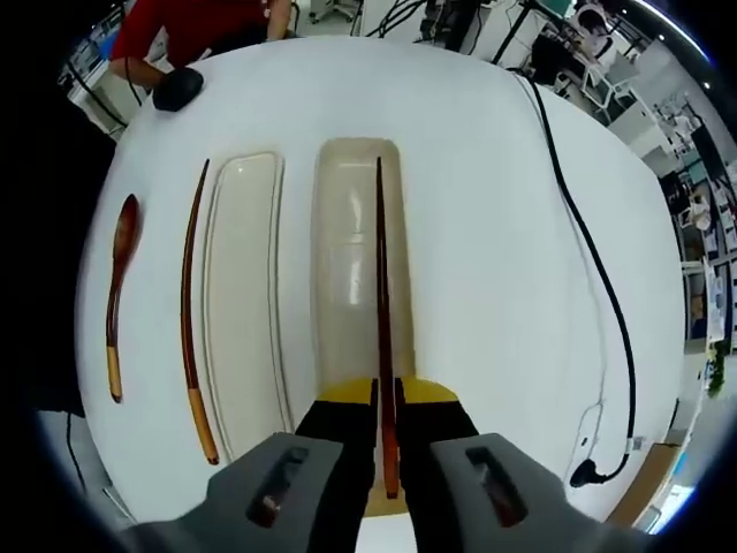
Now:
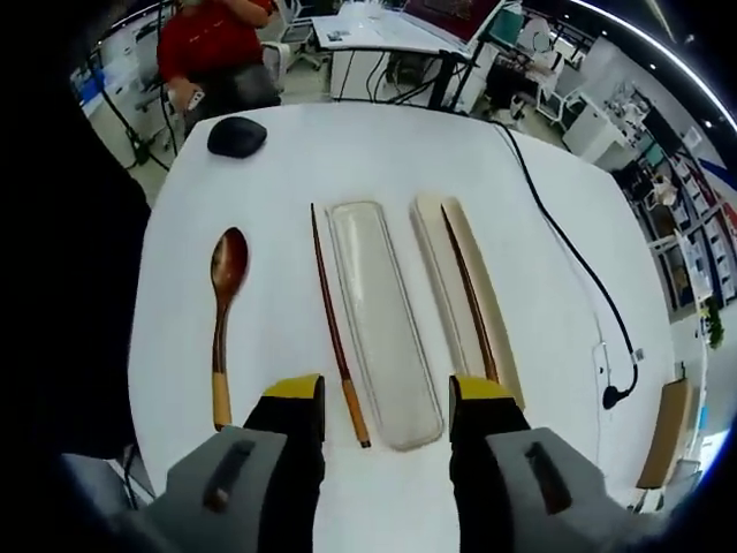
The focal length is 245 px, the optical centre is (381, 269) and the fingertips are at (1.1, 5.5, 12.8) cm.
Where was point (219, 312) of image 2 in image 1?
[113, 282]
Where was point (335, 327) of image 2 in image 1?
[189, 315]
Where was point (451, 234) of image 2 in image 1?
[380, 196]
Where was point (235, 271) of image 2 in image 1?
[126, 238]
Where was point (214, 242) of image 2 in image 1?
[121, 209]
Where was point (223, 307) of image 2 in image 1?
[118, 275]
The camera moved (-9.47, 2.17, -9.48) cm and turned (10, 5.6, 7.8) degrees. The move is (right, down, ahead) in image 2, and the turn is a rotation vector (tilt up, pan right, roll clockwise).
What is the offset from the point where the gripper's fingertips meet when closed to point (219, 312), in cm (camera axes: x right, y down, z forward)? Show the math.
Same point in image 1: (113, 282)
Lens distortion: too large to triangulate
Depth ~ 17.7 cm
Right of the camera ~ -14.1 cm
Down from the camera ~ 3.8 cm
From the fingertips = (right, down, depth) - fingertips = (-14.1, 3.8, 17.7) - (1.1, 5.5, 12.8) = (-15.2, -1.7, 4.9) cm
Between the fingers? no
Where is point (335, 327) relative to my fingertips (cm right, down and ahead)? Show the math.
Same point in image 1: (189, 315)
Lens distortion: too large to triangulate
Depth ~ 19.7 cm
Right of the camera ~ -3.8 cm
Down from the camera ~ 4.8 cm
From the fingertips = (right, down, depth) - fingertips = (-3.8, 4.8, 19.7) - (1.1, 5.5, 12.8) = (-4.9, -0.7, 6.9) cm
Between the fingers? no
